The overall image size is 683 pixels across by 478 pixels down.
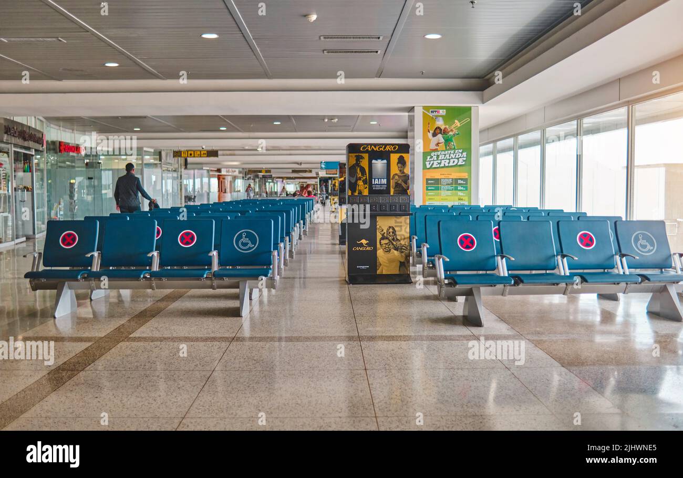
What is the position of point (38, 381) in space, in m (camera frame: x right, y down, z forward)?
(-2.00, 0.94, 3.70)

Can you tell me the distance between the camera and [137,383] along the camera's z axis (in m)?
3.66

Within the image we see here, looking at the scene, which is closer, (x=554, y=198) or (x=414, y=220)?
(x=414, y=220)

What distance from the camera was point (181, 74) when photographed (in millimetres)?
11227

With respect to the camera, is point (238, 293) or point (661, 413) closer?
point (661, 413)

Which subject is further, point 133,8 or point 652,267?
point 133,8

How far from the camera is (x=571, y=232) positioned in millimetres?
5945

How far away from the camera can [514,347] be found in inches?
176

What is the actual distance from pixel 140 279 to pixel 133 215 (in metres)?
2.54

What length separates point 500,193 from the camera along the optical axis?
18.5 metres

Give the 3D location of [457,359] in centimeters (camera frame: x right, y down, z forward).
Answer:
(86, 89, 417)

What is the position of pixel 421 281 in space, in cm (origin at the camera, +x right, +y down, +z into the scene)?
(113, 60, 791)

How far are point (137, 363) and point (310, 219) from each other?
57.2ft

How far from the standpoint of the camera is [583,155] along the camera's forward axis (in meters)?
12.1

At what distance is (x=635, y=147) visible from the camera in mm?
9922

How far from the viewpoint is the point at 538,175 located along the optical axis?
48.5 feet

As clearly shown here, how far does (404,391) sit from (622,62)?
7.28 m

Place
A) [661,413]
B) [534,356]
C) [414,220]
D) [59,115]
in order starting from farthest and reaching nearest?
[59,115]
[414,220]
[534,356]
[661,413]

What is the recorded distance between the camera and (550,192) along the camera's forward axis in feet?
46.3

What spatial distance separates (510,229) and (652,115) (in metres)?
5.32

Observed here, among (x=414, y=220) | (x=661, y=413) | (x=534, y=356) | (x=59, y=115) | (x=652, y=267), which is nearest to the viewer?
(x=661, y=413)

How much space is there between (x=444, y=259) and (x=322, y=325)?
1.39m
